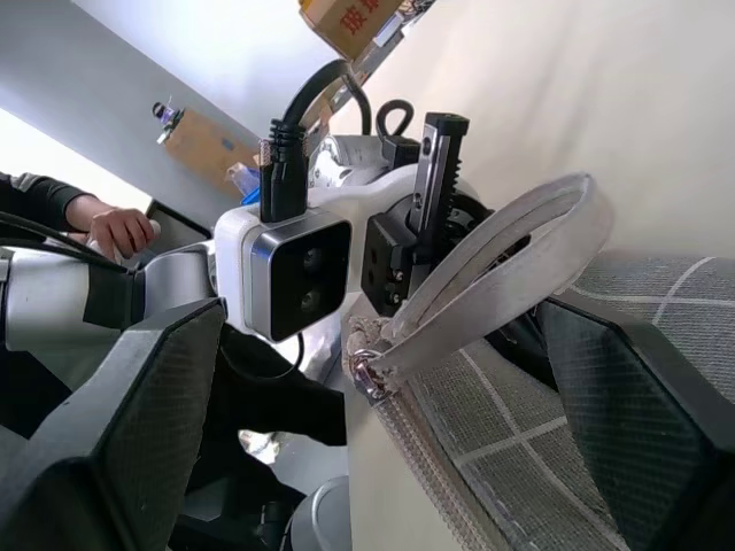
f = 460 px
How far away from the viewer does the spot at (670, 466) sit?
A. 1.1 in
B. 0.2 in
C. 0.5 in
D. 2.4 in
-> D
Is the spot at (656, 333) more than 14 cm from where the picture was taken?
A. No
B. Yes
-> A
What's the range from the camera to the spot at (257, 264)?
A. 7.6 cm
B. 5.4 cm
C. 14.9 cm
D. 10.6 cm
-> C
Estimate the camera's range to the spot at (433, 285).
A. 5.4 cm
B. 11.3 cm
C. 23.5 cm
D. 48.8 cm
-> B
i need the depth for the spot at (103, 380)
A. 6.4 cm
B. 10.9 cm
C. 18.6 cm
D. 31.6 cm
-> A
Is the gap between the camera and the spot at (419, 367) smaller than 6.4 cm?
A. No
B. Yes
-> A
